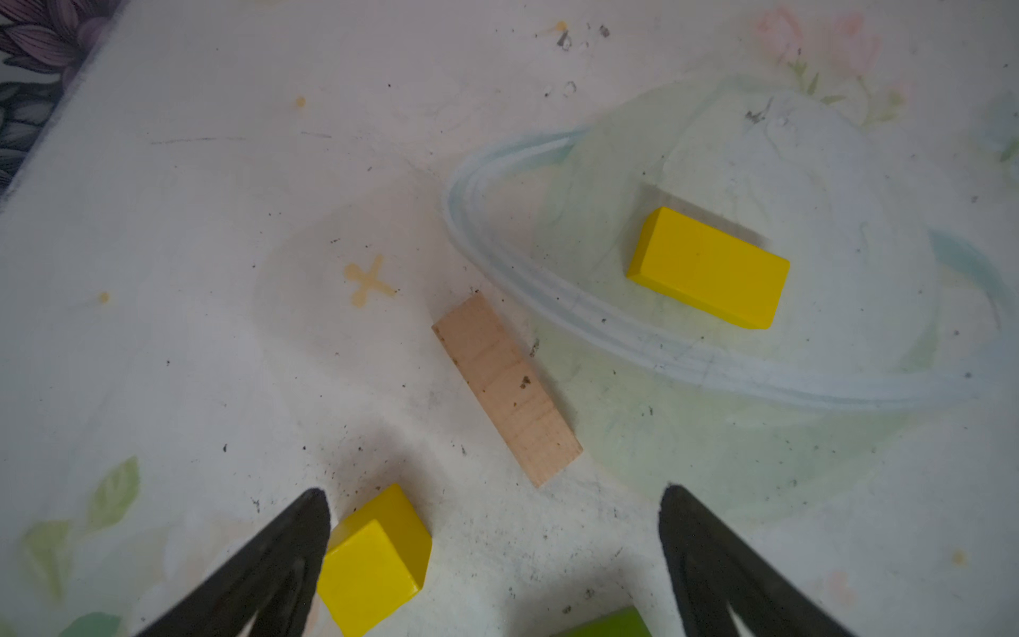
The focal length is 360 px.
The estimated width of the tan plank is 1 in.
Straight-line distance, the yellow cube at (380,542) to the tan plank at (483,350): 3 in.
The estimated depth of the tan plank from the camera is 6 in.
